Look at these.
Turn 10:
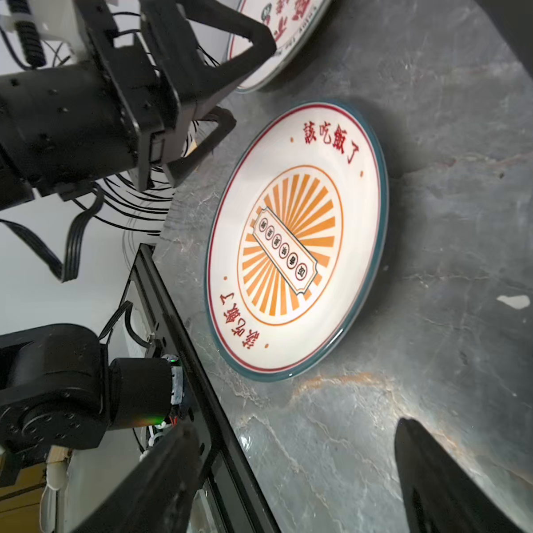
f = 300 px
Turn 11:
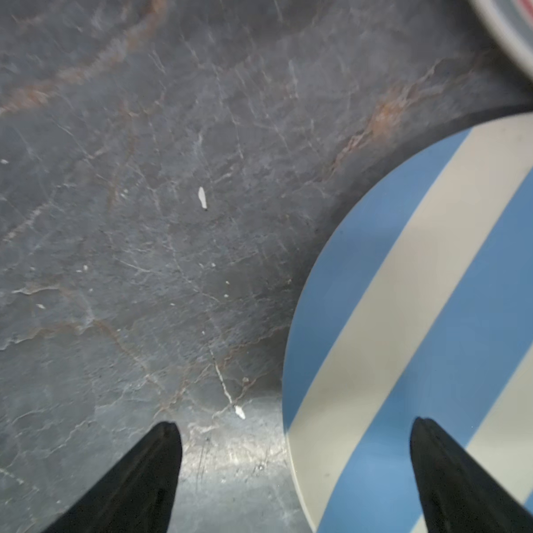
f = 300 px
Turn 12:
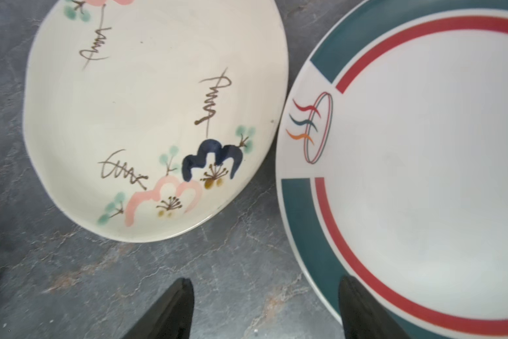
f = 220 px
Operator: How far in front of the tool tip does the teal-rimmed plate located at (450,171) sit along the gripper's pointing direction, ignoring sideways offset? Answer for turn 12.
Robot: Something like 47 mm.
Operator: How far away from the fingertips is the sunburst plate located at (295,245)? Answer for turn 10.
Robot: 156 mm from the fingertips.
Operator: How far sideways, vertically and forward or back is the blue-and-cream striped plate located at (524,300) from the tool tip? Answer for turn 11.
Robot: Should be 91 mm to the right, 24 mm up and 35 mm forward.
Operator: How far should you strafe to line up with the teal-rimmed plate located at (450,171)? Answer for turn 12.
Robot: About 108 mm to the right, I think.
